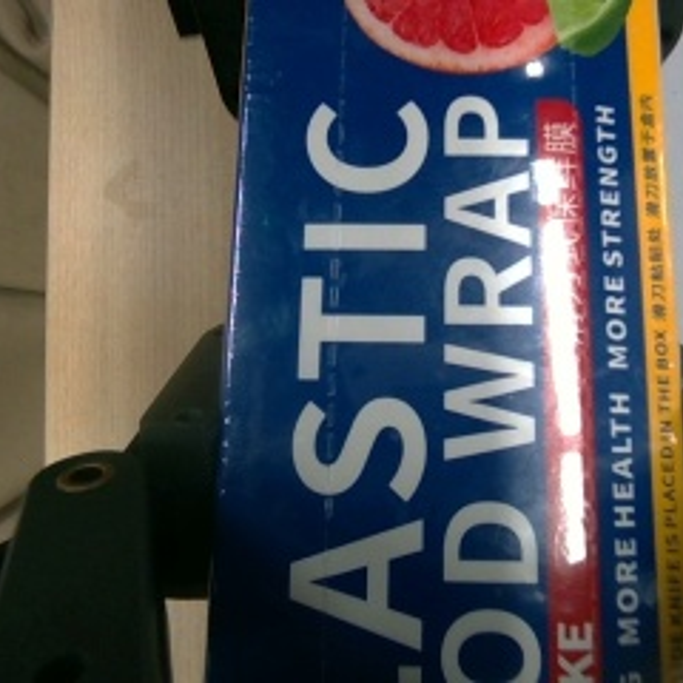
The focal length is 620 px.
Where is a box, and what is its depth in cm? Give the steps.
Pixel: (433, 354)
Opposite edges: (226, 341), (678, 341)
Span in the image = 678 - 226 = 452 px
Actual span ≈ 5.4 cm
Depth = focal length · actual span / span in the image = 620 · 5.4 / 452 = 7.4 cm
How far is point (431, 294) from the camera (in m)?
0.073
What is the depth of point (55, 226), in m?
0.186
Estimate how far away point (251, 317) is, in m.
0.073
